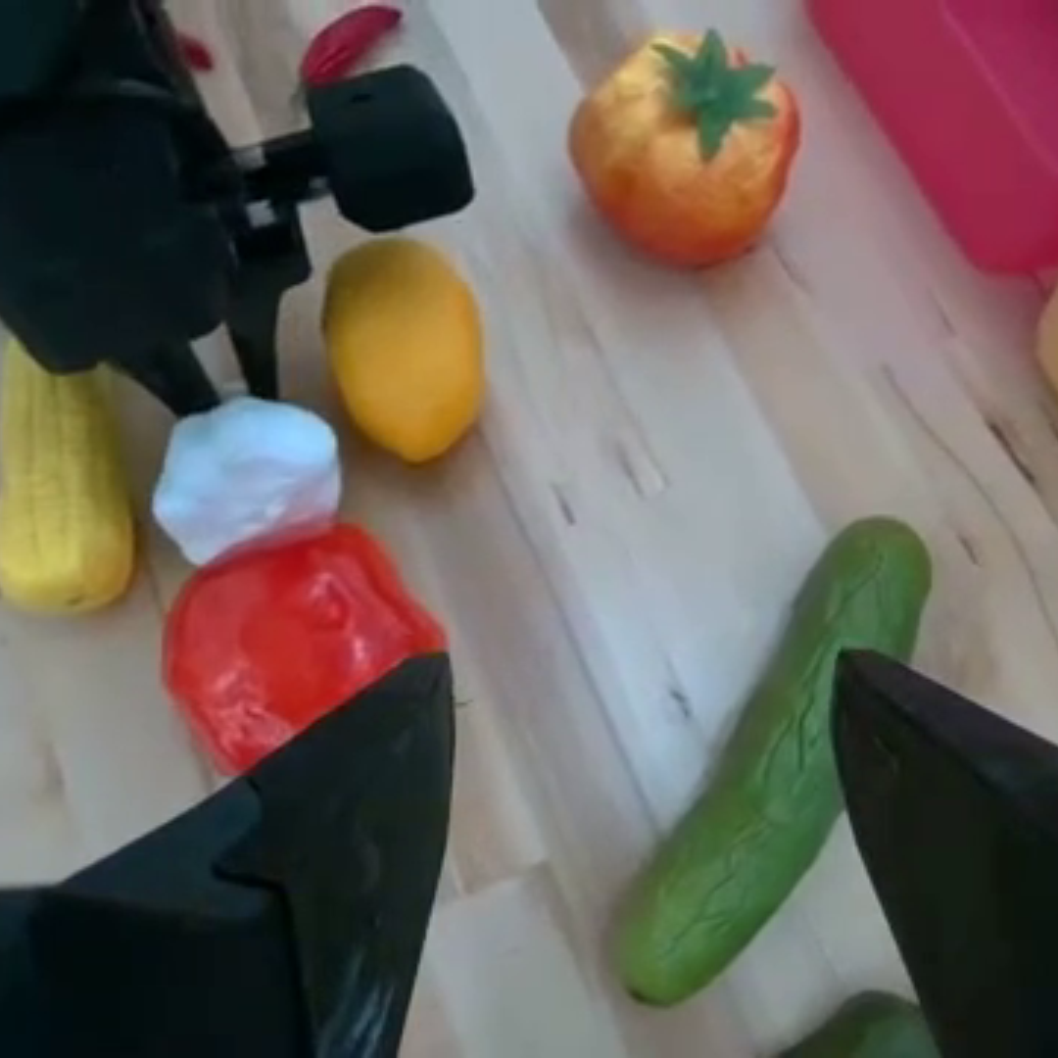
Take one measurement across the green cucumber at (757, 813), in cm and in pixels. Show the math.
Actual size: about 16.0 cm
Edge pixels: (651, 1003), (915, 534)
Size in pixels = sqrt((915 - 651)^2 + (1003 - 534)^2) = 538 px
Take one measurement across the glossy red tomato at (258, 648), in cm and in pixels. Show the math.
Actual size: about 6.7 cm
Edge pixels: (177, 698), (392, 566)
Size in pixels = sqrt((392 - 177)^2 + (698 - 566)^2) = 252 px
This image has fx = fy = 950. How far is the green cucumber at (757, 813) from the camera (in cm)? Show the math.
Distance = focal length * actual size / size in pixels = 950 * 16.0 / 538 = 28.3 cm
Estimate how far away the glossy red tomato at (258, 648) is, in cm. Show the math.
Distance = focal length * actual size / size in pixels = 950 * 6.7 / 252 = 25.3 cm
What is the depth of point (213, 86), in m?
0.390
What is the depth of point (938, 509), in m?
0.338
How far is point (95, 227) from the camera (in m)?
0.208
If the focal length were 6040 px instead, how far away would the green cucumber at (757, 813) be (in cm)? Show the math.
Distance = focal length * actual size / size in pixels = 6040 * 16.0 / 538 = 179.6 cm
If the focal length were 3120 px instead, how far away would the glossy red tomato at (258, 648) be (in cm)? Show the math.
Distance = focal length * actual size / size in pixels = 3120 * 6.7 / 252 = 83.0 cm
